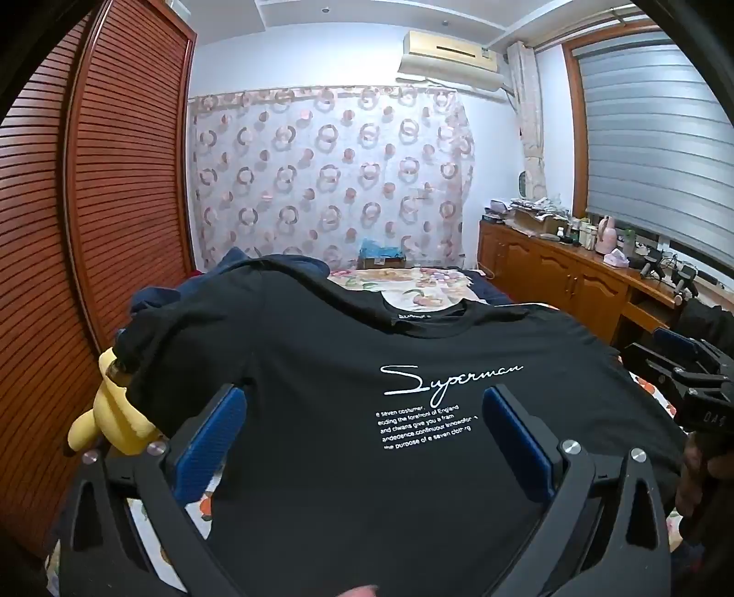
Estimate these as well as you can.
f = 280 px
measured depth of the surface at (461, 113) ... 6.0 feet
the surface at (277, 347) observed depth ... 0.9 feet
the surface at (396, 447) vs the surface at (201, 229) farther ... the surface at (201, 229)
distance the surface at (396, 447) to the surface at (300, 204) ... 6.7 feet
